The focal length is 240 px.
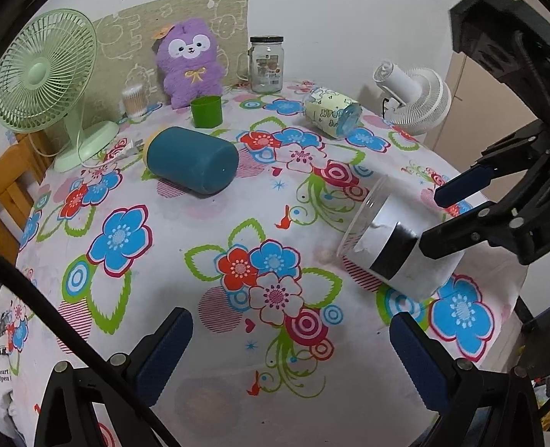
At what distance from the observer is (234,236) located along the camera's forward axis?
0.690 feet

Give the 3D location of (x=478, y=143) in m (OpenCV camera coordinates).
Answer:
(0.988, -0.424, 0.792)

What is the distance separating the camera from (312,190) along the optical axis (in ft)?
0.829

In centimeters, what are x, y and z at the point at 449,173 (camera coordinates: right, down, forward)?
(27.8, -8.7, 29.9)

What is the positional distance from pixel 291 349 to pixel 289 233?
0.102m

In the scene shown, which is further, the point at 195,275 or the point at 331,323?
the point at 195,275

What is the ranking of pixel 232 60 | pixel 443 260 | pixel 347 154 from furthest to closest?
pixel 232 60
pixel 347 154
pixel 443 260

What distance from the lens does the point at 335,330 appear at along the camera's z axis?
15.3 centimetres

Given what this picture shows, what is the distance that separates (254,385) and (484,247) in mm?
289

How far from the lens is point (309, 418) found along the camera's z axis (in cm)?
11.2

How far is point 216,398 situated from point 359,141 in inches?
14.31

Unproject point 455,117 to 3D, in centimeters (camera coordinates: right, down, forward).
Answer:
(91.4, -57.7, 86.9)

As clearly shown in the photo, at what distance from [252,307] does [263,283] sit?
0.022 m

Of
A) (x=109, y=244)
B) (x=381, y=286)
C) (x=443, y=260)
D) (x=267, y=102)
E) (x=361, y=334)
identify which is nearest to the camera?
(x=443, y=260)

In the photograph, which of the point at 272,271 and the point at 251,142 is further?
the point at 251,142

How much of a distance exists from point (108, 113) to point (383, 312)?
0.658 meters

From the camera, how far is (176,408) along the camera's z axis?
11.3 centimetres

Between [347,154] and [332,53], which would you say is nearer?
[347,154]

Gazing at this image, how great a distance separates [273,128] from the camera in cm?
35.3

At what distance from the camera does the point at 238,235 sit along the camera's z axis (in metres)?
0.212

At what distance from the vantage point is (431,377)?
0.060 meters

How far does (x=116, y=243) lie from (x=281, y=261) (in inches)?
6.76

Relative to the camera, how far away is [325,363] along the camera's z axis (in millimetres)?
138
